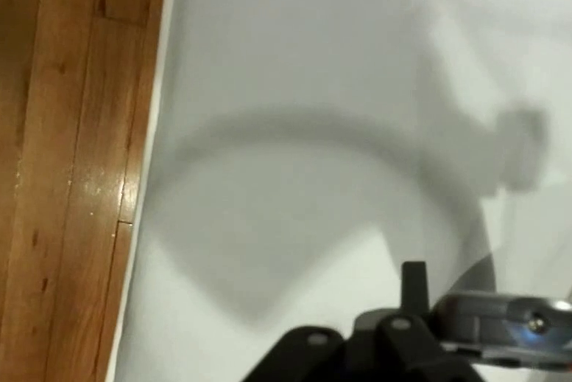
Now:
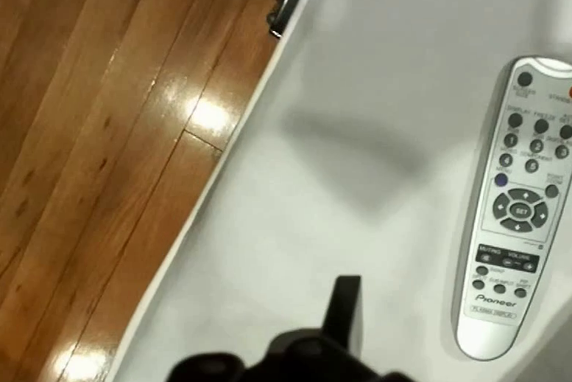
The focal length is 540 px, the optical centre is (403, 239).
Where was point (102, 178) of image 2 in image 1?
[49, 300]
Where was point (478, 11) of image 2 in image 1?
out of view
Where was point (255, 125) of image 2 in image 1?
[151, 194]
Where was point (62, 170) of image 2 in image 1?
[3, 305]
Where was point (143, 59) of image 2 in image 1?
[51, 163]
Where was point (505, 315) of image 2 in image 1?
hidden
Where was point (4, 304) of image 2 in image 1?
out of view
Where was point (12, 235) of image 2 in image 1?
out of view
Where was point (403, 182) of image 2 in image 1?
[347, 202]
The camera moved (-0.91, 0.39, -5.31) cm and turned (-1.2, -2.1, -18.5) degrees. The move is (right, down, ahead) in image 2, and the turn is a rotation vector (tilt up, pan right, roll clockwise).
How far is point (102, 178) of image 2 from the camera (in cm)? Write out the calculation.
Same point in image 1: (49, 300)
Lens distortion: small
With the camera's turn undone = (49, 300) rotated by (1.2, 2.1, 18.5) degrees = (77, 178)
Parallax in x = 77 − 102 = -25 px
Pixels from centre = 77 − 403 = -326 px
Depth = (focal length × move right − pixels from centre × move ahead) / parallax = (540 × (-0.91) − (-326) × (-5.31)) / (-25) = (-491.4 − 1731.06) / (-25) = -2222.46 / (-25) = 88.9 cm
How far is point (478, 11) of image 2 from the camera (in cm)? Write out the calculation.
Same point in image 1: out of view, so can't triangulate
Depth by eye ≈ 28.1 cm
